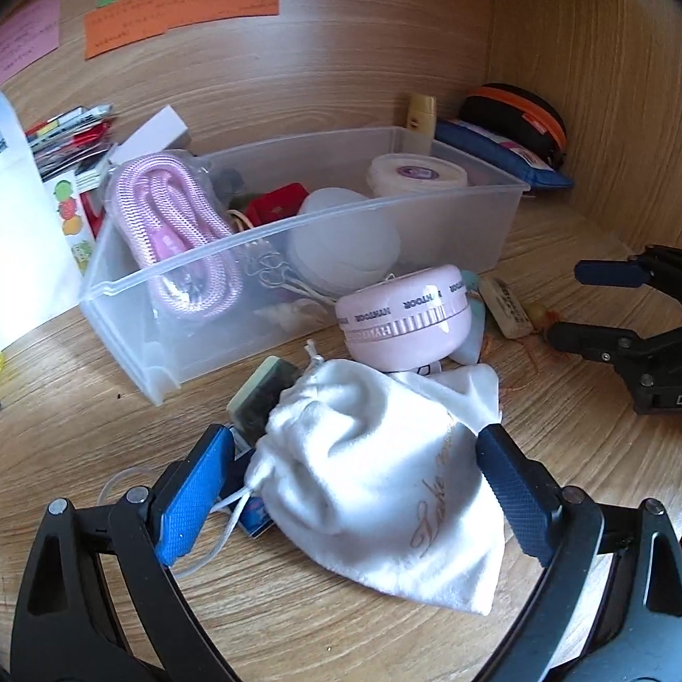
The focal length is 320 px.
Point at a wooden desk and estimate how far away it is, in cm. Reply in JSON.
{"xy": [94, 409], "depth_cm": 14.2}
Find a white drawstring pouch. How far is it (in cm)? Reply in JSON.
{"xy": [382, 488], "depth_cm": 9.1}
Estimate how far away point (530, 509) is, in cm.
6.6
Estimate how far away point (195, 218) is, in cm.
17.6
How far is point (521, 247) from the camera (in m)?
0.258
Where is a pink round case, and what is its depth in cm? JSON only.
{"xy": [406, 323], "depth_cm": 12.4}
